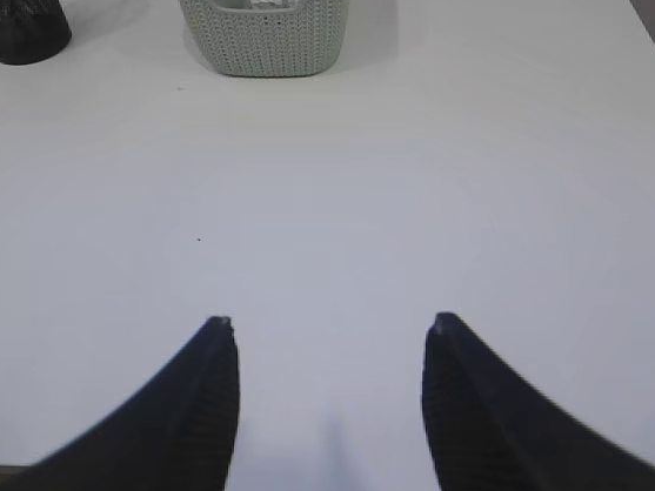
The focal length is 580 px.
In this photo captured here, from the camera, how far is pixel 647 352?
0.358 metres

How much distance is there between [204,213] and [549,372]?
0.868 ft

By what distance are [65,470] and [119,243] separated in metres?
0.378

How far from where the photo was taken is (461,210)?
432 millimetres

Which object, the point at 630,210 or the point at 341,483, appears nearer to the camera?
the point at 341,483

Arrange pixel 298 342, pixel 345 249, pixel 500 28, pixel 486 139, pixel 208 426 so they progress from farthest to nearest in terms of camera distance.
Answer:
pixel 500 28 > pixel 486 139 > pixel 345 249 > pixel 298 342 > pixel 208 426

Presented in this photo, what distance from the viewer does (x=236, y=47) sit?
50.1 centimetres

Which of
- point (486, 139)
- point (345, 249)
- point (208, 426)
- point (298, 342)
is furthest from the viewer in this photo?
point (486, 139)

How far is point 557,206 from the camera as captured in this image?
16.95 inches

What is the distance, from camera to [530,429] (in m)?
0.077

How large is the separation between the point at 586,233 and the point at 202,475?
383 mm

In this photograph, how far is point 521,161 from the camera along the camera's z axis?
0.459 metres

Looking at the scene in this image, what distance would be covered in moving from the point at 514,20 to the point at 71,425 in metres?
0.529

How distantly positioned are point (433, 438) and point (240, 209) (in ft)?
1.135

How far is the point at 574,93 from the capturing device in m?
0.506

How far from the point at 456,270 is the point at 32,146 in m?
0.366

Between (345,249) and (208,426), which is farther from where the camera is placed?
(345,249)

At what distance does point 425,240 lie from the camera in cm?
41.8

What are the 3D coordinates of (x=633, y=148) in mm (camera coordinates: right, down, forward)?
(247, -78, 463)

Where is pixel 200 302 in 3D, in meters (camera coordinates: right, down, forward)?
(-0.086, 0.038, 0.394)

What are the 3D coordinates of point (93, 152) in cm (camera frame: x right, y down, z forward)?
(-19.6, -7.9, 48.4)

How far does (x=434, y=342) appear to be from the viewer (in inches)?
4.22

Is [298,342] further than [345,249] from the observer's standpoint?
No
